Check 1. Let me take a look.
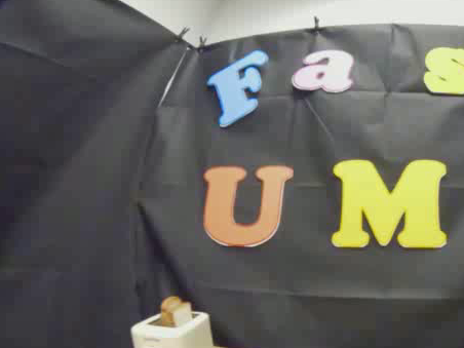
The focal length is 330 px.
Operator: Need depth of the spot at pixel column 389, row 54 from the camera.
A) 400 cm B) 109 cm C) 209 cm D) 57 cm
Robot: B)
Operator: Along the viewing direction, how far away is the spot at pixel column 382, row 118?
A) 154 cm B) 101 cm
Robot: B)
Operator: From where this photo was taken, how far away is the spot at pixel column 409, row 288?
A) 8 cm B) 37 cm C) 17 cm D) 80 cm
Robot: D)
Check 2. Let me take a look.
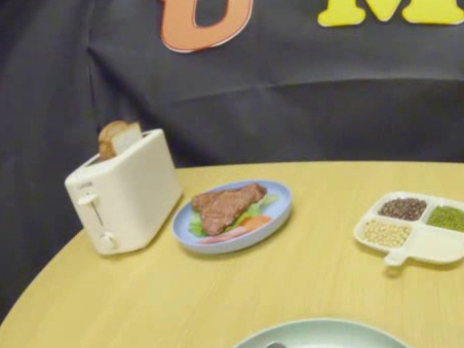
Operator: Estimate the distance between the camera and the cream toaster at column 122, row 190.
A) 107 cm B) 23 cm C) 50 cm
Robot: C)
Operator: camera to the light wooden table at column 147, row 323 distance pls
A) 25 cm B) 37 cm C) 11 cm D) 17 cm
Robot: B)
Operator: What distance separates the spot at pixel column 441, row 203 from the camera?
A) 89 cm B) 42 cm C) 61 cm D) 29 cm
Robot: B)
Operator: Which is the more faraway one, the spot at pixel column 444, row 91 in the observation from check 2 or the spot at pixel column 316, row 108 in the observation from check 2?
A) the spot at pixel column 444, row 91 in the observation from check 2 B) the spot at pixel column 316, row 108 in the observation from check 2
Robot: B)
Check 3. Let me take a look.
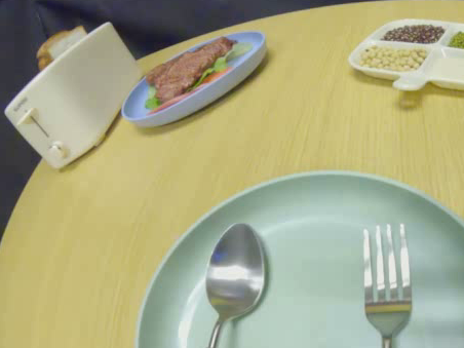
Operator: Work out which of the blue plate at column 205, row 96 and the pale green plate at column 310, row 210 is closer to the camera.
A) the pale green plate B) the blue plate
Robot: A)
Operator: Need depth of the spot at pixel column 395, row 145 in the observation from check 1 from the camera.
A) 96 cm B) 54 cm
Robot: A)
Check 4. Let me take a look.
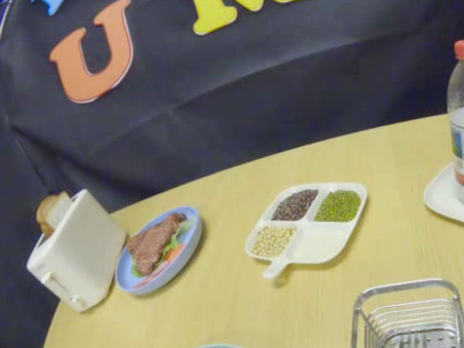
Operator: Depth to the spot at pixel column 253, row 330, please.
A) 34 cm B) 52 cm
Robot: A)
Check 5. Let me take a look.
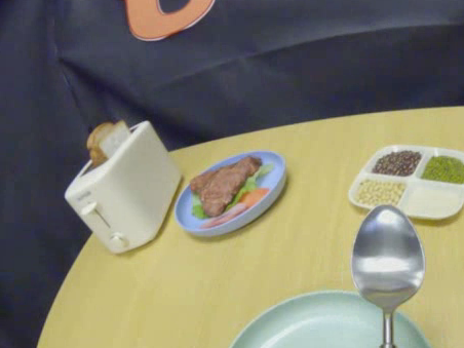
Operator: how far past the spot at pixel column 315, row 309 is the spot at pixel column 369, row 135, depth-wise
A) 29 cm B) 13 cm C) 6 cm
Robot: A)
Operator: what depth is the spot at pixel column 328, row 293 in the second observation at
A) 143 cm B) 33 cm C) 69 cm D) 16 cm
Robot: B)
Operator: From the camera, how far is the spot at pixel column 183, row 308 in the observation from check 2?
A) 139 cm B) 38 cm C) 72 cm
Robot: B)
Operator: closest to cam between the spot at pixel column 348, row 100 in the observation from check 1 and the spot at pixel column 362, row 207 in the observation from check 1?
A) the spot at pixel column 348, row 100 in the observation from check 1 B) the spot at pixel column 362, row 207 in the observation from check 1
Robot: B)
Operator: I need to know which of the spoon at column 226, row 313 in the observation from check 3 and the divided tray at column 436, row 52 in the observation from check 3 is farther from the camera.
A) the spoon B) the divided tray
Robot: B)
